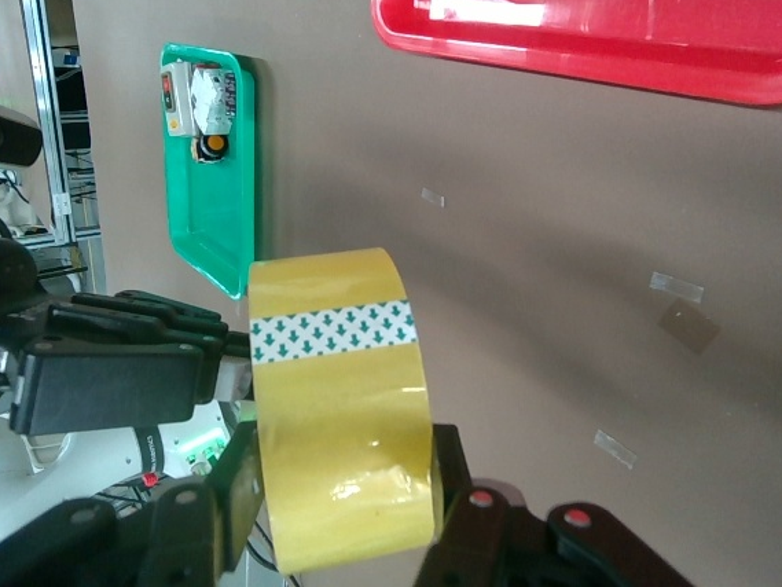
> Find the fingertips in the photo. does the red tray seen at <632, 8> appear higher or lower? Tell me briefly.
In the photo, the red tray seen at <632, 8> appears higher than the fingertips.
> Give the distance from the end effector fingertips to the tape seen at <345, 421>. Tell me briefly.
0.4 inches.
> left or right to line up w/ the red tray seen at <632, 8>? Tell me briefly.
Pretty sure it's right.
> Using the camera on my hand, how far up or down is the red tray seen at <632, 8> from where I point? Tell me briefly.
Jog 7.5 inches up.
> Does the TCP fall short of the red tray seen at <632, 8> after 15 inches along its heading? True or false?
False
